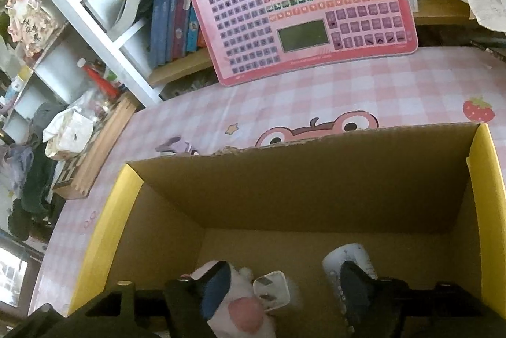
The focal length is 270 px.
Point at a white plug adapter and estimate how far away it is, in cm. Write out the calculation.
Position in the image: (273, 289)
Edge pixels: (266, 273), (278, 309)
Apparent size = sqrt((278 - 266)**2 + (309 - 273)**2) = 38 px
Real size ~ 2.7 cm
Distance = focal length * real size / apparent size = 270 * 2.7 / 38 = 19.2 cm
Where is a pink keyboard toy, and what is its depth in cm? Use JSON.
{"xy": [304, 15], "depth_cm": 32.0}
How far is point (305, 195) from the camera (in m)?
0.180
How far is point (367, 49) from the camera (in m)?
0.324
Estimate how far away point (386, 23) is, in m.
0.292
